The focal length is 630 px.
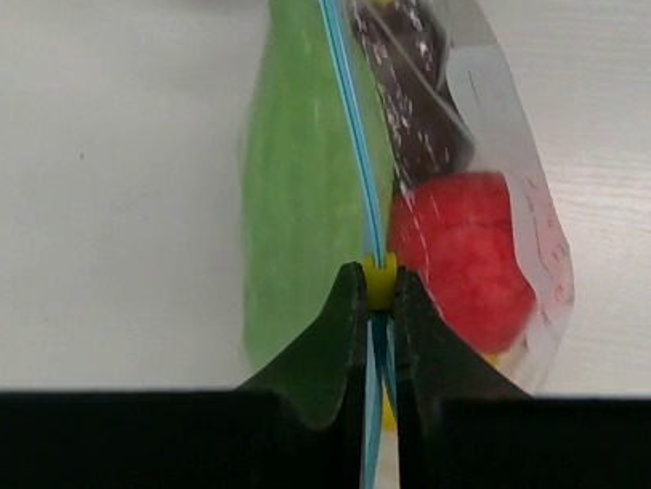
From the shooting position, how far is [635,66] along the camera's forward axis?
29.3cm

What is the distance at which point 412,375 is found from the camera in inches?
3.30

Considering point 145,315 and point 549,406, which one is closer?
point 549,406

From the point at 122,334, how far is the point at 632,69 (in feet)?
0.990

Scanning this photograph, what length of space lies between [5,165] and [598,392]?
0.345 meters

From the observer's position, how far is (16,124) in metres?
0.373

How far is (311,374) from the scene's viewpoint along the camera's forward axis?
86 mm

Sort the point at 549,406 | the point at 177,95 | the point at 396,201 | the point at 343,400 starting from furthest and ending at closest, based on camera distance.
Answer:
the point at 177,95, the point at 396,201, the point at 343,400, the point at 549,406

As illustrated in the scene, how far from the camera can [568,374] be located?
0.300 meters

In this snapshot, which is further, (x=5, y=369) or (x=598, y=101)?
(x=5, y=369)

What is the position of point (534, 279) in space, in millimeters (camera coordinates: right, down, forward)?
(66, 11, 193)

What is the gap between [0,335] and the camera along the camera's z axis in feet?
1.221

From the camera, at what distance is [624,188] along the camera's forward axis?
29.4 cm

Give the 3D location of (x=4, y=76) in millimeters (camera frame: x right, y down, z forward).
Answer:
(-184, -98, 376)

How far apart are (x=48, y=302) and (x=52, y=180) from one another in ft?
0.223

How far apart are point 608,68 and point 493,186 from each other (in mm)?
158

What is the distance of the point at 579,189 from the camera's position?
299 millimetres

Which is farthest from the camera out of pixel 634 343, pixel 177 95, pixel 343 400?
pixel 177 95

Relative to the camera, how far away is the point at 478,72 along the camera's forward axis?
0.625 ft

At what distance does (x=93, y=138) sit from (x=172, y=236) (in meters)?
0.073

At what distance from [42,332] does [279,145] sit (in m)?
0.244

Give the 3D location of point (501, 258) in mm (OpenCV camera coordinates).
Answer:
(54, 4, 188)

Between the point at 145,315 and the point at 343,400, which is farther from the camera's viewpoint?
the point at 145,315
